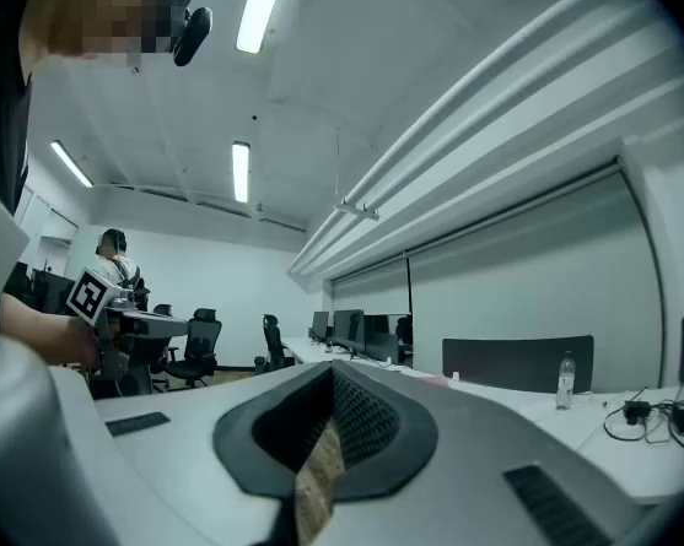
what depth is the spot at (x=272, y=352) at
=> 238 centimeters
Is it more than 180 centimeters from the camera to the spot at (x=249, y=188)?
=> yes
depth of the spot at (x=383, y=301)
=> 209 centimeters
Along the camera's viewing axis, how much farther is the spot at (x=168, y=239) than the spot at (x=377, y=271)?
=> 64 centimeters
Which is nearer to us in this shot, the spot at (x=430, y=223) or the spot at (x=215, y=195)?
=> the spot at (x=430, y=223)
